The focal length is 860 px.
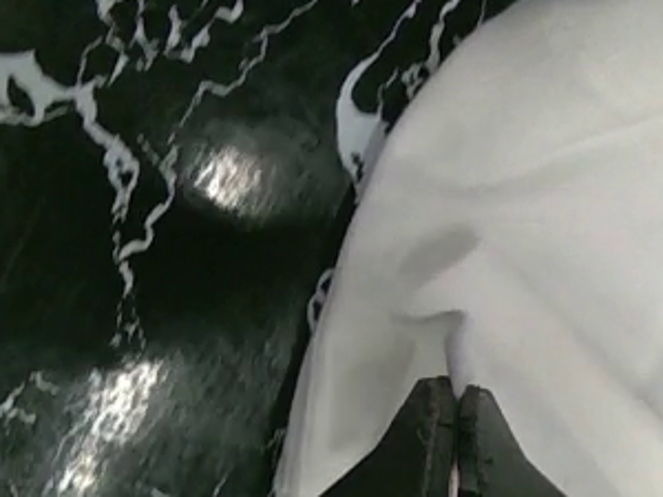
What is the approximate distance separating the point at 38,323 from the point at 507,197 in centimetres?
10.9

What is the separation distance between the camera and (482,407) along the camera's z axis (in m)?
0.130

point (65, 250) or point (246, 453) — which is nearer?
point (65, 250)

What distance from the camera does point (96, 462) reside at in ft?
0.664

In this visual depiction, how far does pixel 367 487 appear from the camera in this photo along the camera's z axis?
97 millimetres

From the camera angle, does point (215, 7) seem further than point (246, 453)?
No

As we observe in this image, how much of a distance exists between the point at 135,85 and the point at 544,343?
0.366 feet

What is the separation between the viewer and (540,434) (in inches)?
8.18

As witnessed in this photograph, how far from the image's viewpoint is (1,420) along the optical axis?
0.637 ft

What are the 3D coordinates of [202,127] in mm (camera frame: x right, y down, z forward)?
(-27, -26, 195)

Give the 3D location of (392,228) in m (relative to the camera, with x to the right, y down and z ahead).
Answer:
(0.015, -0.005, 0.203)

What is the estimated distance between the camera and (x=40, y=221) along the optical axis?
18.9 centimetres

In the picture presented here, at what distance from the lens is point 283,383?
0.695 feet

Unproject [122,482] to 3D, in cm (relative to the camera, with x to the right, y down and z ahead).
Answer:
(-4.7, 5.4, 20.5)

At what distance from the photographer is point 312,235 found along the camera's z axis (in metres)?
0.207

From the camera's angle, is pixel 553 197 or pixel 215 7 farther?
pixel 553 197

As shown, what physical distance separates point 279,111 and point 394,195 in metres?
0.032

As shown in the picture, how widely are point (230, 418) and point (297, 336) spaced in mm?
25

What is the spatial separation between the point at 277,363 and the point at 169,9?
82 mm

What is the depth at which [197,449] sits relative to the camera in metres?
0.209

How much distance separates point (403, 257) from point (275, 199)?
3.2 centimetres
